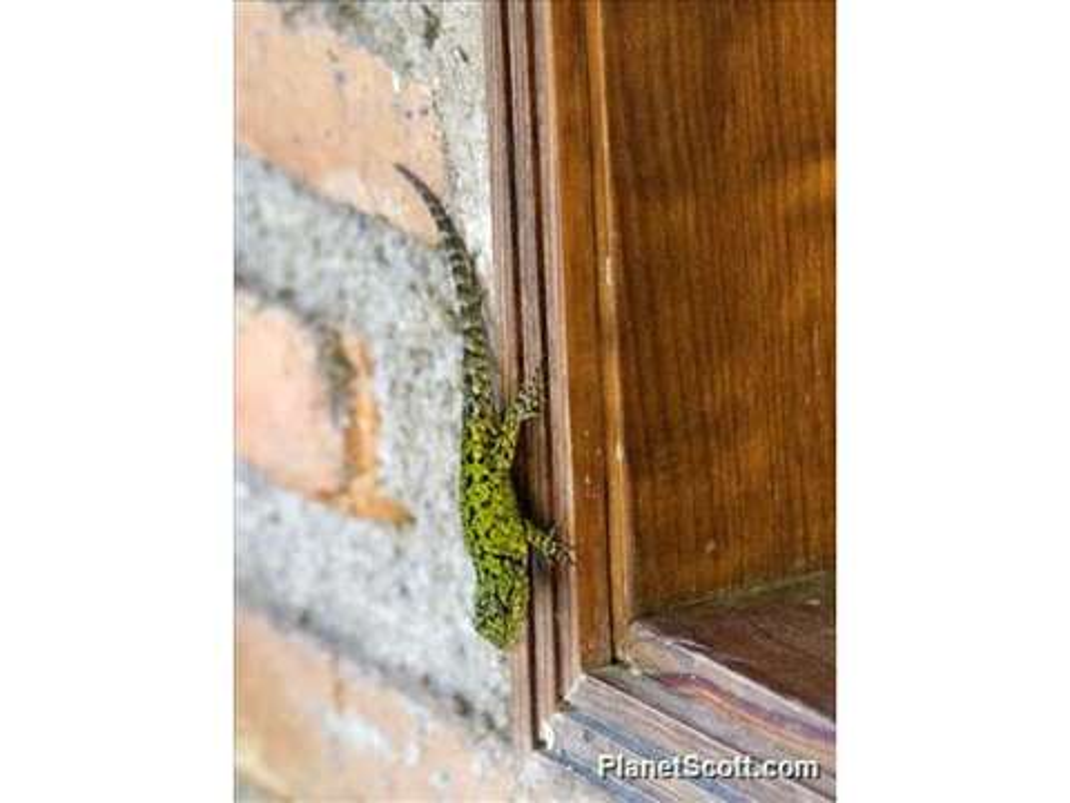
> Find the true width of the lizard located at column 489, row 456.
0.7 in
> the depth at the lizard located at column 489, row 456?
38.3 in
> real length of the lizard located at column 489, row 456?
6.3 in
